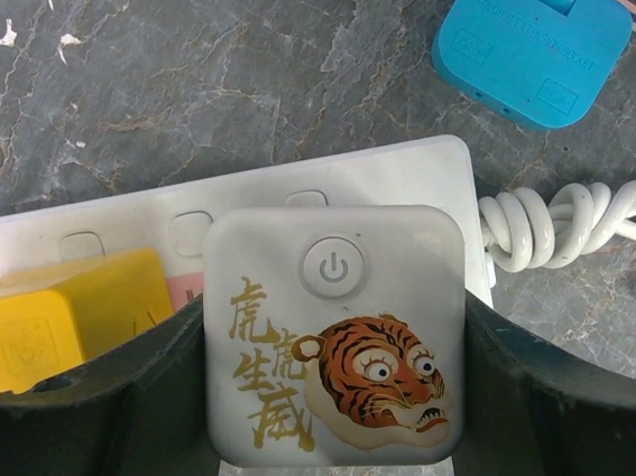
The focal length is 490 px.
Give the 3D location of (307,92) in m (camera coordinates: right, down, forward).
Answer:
(-0.004, -0.060, 0.198)

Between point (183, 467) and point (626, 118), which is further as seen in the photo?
point (626, 118)

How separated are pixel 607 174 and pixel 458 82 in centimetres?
7.6

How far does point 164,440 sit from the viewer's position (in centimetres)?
8.7

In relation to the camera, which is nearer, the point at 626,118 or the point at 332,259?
the point at 332,259

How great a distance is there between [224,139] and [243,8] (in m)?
0.053

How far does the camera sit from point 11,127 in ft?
0.677

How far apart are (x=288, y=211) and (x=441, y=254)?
0.111ft

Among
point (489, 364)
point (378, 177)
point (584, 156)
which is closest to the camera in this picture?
point (489, 364)

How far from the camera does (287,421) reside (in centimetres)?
10.1

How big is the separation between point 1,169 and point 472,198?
0.193 metres

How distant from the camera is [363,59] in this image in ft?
0.641

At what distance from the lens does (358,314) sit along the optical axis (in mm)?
101

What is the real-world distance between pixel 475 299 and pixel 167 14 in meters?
0.166

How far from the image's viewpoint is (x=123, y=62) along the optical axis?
7.90 inches

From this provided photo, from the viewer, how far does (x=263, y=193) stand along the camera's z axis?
6.94 inches

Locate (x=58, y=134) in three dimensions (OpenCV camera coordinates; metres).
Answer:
(-0.108, -0.043, 0.206)

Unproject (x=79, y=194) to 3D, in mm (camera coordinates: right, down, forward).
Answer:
(-101, -19, 209)

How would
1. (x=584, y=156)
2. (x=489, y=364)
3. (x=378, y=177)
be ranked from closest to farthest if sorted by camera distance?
1. (x=489, y=364)
2. (x=378, y=177)
3. (x=584, y=156)

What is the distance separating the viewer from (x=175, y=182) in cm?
20.5

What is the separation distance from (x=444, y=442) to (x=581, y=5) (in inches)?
6.52

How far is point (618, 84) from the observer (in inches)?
7.51

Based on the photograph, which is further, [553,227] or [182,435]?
[553,227]
